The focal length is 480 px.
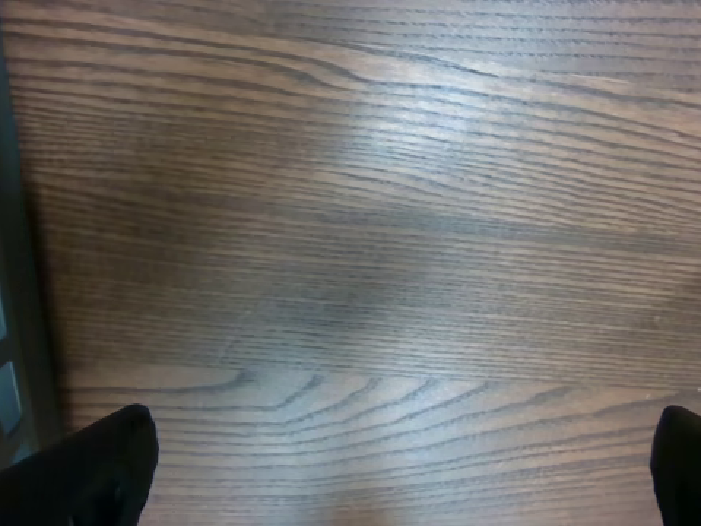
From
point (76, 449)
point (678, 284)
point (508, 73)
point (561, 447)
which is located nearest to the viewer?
point (76, 449)

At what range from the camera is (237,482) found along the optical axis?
280mm

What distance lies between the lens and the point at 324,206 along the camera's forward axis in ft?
0.77

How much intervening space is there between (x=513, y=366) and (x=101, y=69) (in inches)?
9.79

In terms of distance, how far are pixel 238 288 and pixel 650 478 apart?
20.0 centimetres

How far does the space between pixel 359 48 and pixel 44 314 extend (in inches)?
7.91

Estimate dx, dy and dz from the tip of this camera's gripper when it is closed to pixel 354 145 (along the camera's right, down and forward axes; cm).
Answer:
(-0.6, -8.9, 13.0)

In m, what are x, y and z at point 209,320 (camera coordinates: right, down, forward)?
(-0.071, 0.030, 0.251)

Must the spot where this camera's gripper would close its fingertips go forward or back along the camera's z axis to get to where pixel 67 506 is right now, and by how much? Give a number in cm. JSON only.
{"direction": "back", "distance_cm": 1.9}

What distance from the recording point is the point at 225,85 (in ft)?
0.71

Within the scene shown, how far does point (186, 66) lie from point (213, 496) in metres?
0.23

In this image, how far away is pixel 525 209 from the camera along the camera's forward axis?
0.23 metres

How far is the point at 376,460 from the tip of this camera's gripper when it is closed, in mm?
200

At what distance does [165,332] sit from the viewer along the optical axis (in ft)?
0.83

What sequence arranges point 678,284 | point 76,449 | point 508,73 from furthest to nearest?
1. point 678,284
2. point 508,73
3. point 76,449

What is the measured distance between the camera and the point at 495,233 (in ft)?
0.78

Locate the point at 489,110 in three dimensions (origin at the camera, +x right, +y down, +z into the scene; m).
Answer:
(0.066, -0.073, 0.220)

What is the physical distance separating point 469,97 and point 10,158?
207 millimetres

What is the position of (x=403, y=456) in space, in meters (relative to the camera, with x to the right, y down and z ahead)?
(0.032, 0.114, 0.276)

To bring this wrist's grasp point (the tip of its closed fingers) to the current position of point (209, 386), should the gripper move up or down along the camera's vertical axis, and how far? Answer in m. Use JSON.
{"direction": "down", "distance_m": 0.032}

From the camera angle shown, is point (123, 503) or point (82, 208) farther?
point (82, 208)

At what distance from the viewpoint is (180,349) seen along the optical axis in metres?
0.26

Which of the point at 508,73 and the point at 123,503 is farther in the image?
the point at 508,73

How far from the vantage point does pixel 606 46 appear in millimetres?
211

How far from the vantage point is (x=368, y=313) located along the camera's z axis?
250 mm

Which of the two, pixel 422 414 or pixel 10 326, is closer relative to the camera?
pixel 10 326

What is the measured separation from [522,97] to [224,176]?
0.15 meters
